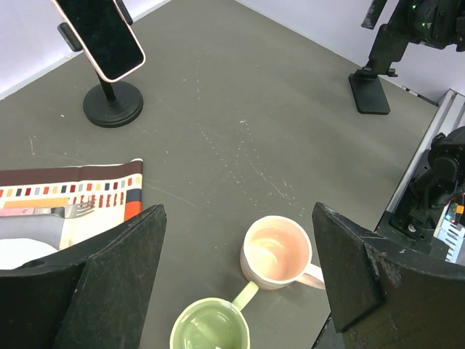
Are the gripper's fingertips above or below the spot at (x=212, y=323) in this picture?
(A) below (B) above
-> B
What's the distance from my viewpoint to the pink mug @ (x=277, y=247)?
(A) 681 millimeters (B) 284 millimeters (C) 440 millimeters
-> C
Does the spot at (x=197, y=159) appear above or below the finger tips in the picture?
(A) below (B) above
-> B
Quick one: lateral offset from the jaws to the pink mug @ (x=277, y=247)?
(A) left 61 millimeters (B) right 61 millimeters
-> B
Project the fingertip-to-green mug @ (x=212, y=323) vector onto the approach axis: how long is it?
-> 11 millimeters.
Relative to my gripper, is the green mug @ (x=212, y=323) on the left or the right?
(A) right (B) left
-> B
